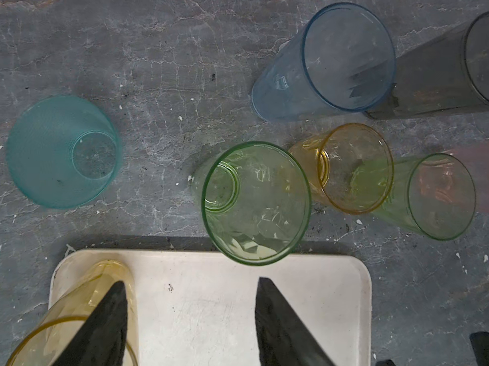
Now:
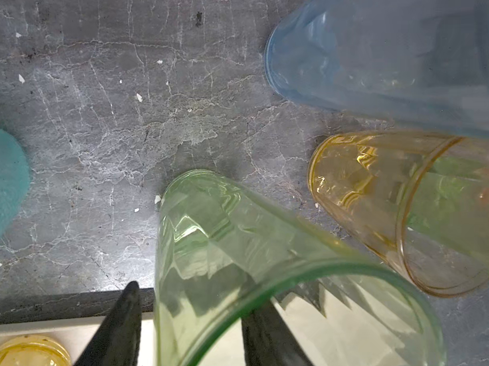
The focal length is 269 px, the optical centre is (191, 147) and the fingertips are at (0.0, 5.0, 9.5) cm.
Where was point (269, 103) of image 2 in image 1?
[255, 122]
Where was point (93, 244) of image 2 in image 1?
[151, 204]
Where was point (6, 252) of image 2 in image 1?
[102, 204]
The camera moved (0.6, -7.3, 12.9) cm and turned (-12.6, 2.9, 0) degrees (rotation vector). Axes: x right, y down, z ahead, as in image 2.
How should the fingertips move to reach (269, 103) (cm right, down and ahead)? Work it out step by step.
Same point in image 1: (255, 122)
Lens distortion: small
Without the rotation = (255, 122) rotated by (12.6, -2.9, 0) degrees = (243, 61)
Parallax in y = 61 − 103 = -42 px
Pixels from centre = 61 − 147 = -86 px
Depth = (focal length × move down − pixels from centre × move ahead) / parallax = (269 × (-7.3) − (-86) × 12.9) / (-42) = (-1963.7 − (-1109.4)) / (-42) = -854.3 / (-42) = 20.3 cm
Right of the camera ≈ 5.8 cm
Down from the camera ≈ -3.1 cm
From the fingertips = (right, down, depth) − fingertips = (5.8, -3.1, 20.3) − (0.0, 5.0, 9.5) = (5.8, -8.1, 10.8) cm
Would the fingertips close on that exact spot? no
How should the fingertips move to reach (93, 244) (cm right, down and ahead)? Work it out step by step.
Same point in image 1: (151, 204)
Lens distortion: small
Without the rotation = (151, 204) rotated by (12.6, -2.9, 0) degrees = (138, 144)
Parallax in y = 144 − 244 = -100 px
Pixels from centre = 144 − 147 = -3 px
Depth = (focal length × move down − pixels from centre × move ahead) / parallax = (269 × (-7.3) − (-3) × 12.9) / (-100) = (-1963.7 − (-38.7)) / (-100) = -1925 / (-100) = 19.2 cm
Right of the camera ≈ -7.0 cm
Down from the camera ≈ 6.5 cm
From the fingertips = (right, down, depth) − fingertips = (-7.0, 6.5, 19.2) − (0.0, 5.0, 9.5) = (-7.0, 1.5, 9.7) cm
Would the fingertips close on that exact spot? no
